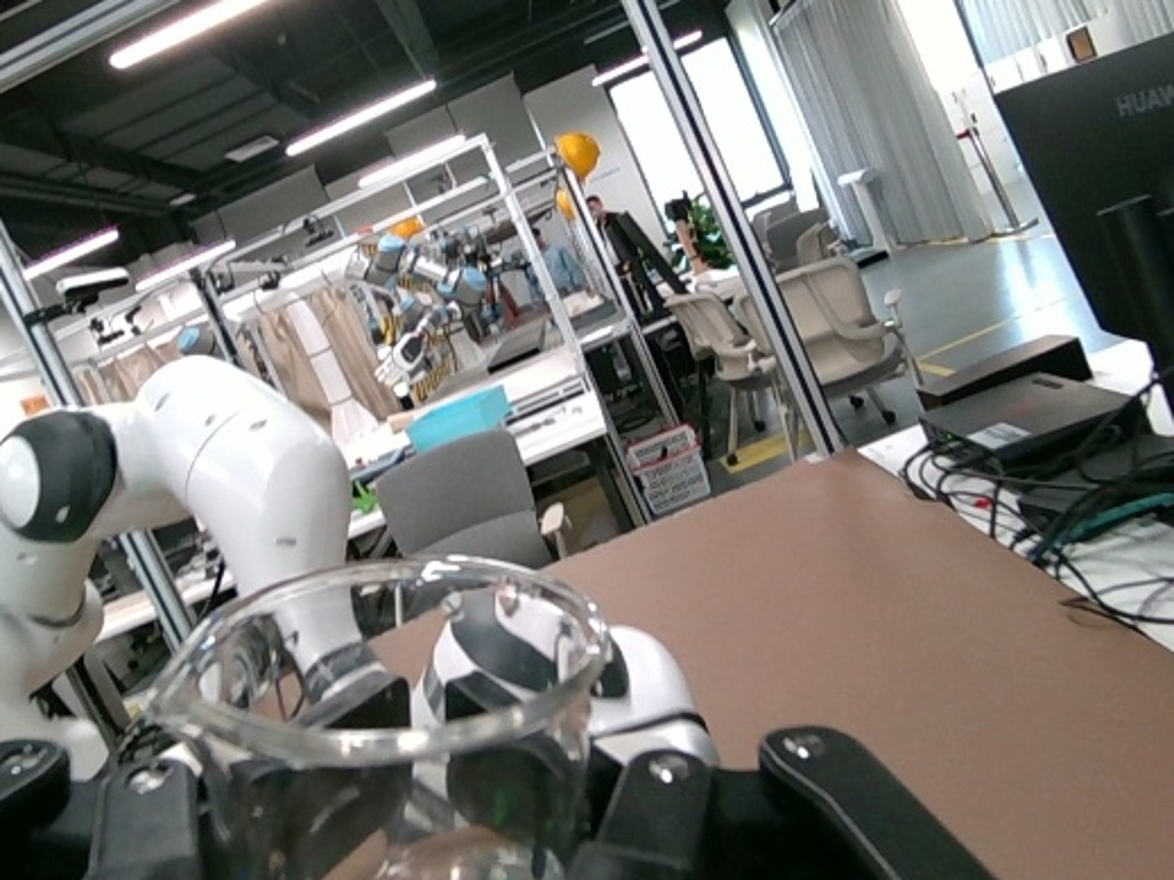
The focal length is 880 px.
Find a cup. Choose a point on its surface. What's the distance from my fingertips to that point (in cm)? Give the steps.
Where the fingertips would meet: at (433, 684), depth ~ 16.4 cm
Cup: at (378, 713), depth ~ 13.4 cm
Ahead = object depth - fingertip depth = 13.4 - 16.4 = -3.0 cm
Right of the fingertips ~ -0.6 cm
Down from the fingertips ~ -0.6 cm
Distance = sqrt(ahead**2 + right**2 + down**2) = sqrt((-3.0)**2 + (-0.6)**2 + (-0.6)**2) = 3.1 cm
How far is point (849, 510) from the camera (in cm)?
119.8
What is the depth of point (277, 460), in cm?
65.7
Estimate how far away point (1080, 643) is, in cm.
74.6
